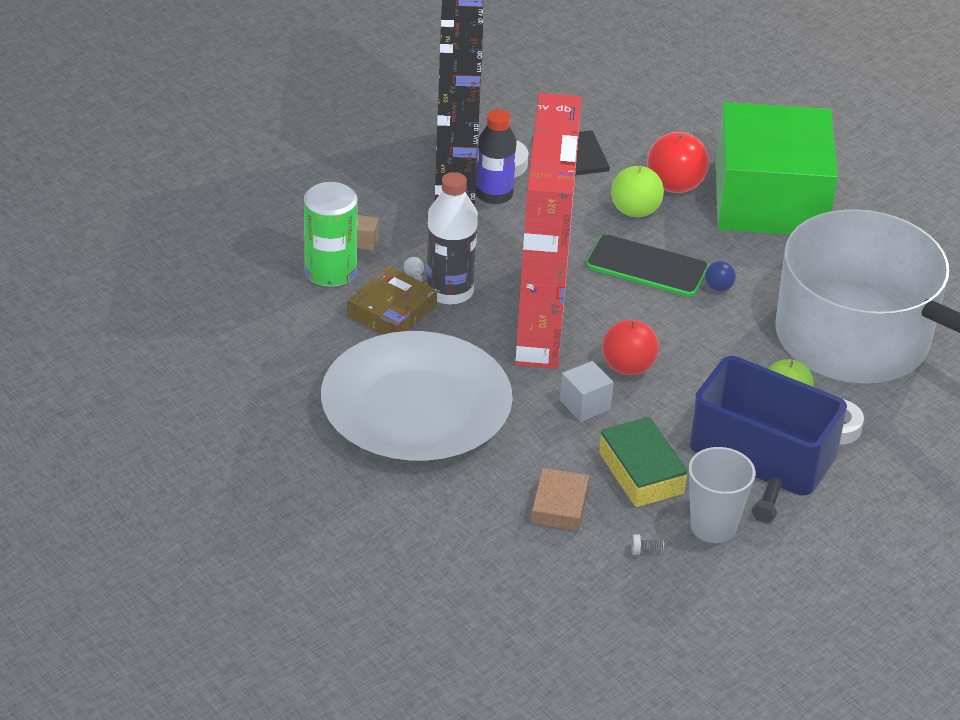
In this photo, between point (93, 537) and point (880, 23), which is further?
point (880, 23)

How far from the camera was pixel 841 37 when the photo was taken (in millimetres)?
3425

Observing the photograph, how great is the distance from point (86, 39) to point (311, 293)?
2.125ft

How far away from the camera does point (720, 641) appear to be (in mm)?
2538

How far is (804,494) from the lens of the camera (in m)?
2.71

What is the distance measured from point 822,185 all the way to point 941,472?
457 millimetres

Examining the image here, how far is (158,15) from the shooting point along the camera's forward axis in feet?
11.14

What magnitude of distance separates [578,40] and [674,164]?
0.39 meters

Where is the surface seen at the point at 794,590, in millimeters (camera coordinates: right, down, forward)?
(348, 255, 2599)

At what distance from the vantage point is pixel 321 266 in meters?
2.93

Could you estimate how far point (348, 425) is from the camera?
274.5cm

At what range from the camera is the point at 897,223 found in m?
2.92

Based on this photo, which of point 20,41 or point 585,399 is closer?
point 585,399

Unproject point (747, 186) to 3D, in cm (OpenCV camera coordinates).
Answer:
(34.5, -22.4, 302.4)

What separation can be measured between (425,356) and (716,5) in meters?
0.92

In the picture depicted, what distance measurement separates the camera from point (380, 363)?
283.7 cm
